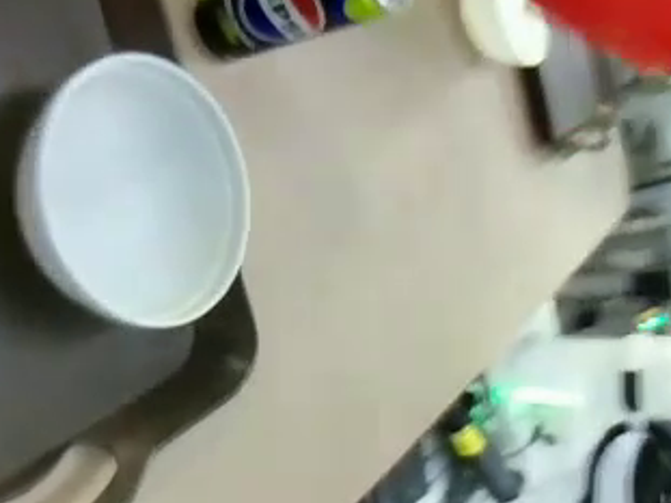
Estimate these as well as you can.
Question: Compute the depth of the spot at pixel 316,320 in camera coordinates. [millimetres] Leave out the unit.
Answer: 491

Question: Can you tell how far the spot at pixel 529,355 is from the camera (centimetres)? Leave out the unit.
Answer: 107.1

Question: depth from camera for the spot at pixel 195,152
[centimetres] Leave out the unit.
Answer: 36.5

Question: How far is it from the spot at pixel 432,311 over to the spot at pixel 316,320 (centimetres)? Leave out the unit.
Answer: 14.4

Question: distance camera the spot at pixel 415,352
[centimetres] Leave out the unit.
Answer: 58.0

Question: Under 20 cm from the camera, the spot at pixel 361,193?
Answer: No

